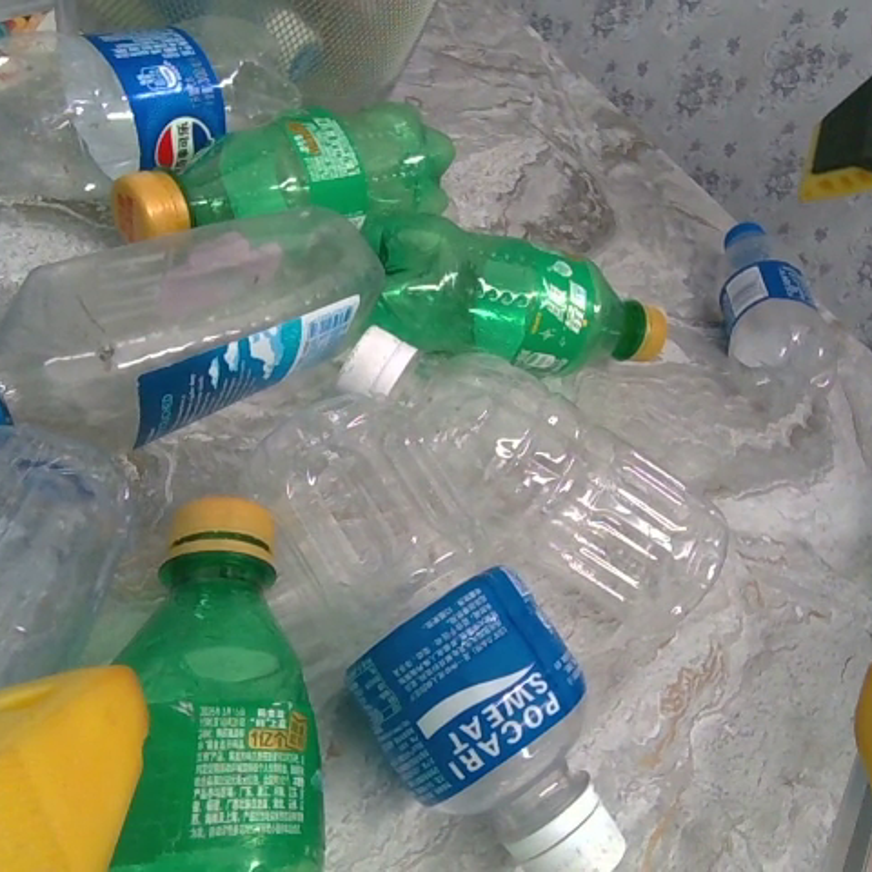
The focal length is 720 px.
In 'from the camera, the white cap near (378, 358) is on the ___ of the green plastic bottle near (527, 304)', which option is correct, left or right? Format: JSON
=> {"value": "left"}
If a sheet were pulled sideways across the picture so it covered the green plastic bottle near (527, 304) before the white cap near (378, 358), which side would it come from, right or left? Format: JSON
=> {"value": "right"}
